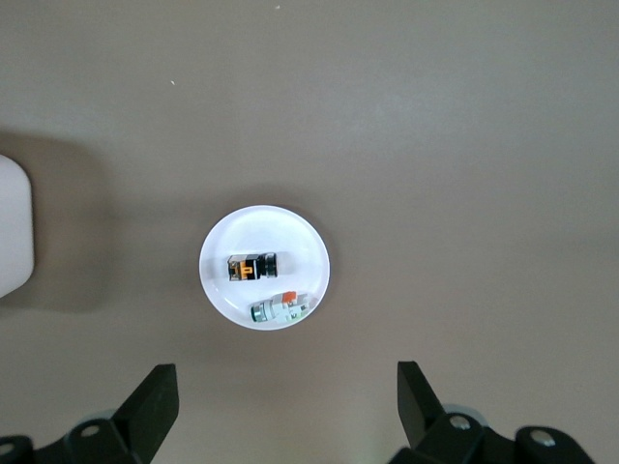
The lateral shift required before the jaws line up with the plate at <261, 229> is six centimetres left.
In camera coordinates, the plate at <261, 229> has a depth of fifty-three centimetres.
